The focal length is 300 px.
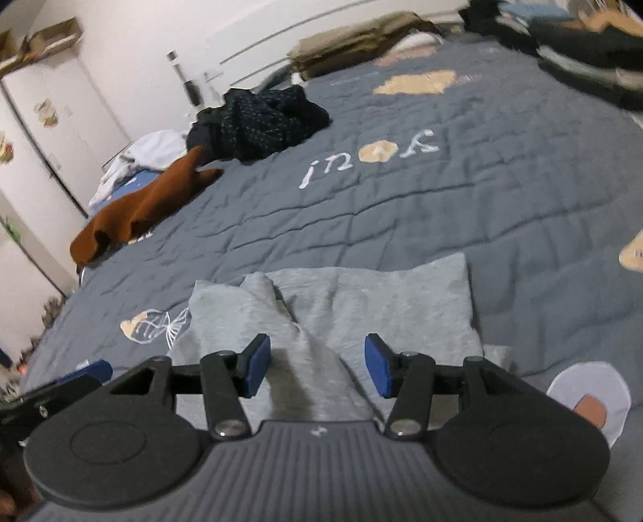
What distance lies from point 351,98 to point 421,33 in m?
0.755

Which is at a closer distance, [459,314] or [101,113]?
[459,314]

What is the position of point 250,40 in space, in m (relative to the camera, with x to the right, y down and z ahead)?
(-0.382, -1.297, 1.291)

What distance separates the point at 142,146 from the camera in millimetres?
1012

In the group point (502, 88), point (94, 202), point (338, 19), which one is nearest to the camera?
point (502, 88)

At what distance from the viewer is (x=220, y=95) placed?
5.349 ft

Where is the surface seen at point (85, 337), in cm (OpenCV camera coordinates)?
(-39.7, 11.4, 38.7)

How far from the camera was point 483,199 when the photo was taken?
25.3 cm

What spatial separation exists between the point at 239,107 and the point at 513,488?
0.656 m

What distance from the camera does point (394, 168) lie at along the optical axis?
348mm

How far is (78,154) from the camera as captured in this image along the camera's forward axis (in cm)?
151.8

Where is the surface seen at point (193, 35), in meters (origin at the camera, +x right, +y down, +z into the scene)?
(-0.787, -1.473, 1.318)

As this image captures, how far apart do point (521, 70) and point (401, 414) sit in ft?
2.621

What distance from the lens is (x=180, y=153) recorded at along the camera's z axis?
1.001 meters

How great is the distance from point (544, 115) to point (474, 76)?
0.310m

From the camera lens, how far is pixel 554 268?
0.173 meters

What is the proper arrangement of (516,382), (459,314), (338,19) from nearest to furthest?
(516,382)
(459,314)
(338,19)

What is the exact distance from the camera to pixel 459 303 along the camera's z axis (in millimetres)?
167

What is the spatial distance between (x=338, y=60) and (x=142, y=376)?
4.432ft

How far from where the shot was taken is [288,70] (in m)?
1.299

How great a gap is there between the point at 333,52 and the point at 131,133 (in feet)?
6.058

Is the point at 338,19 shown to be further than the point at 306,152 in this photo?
Yes

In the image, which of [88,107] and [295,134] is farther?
[88,107]
